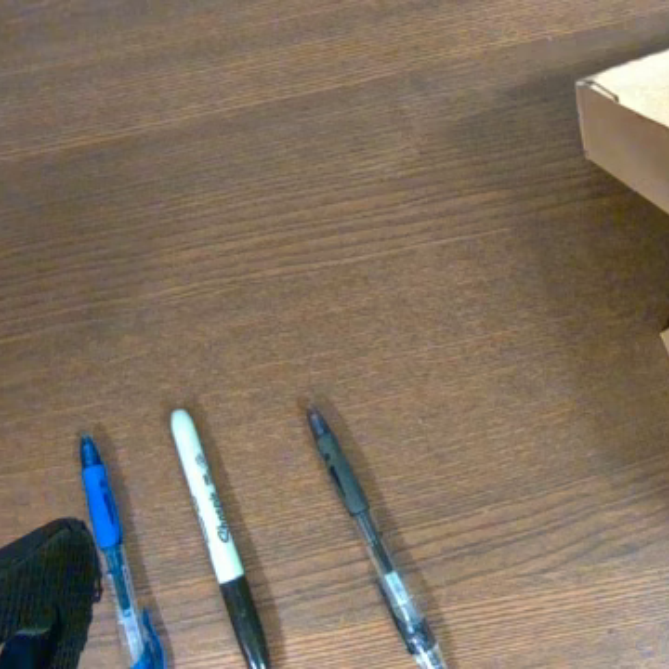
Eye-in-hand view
1. my fingertips and the blue pen: how far apart? A rough figure will do.
Straight-line range from the fingertips to the blue pen: 253mm.
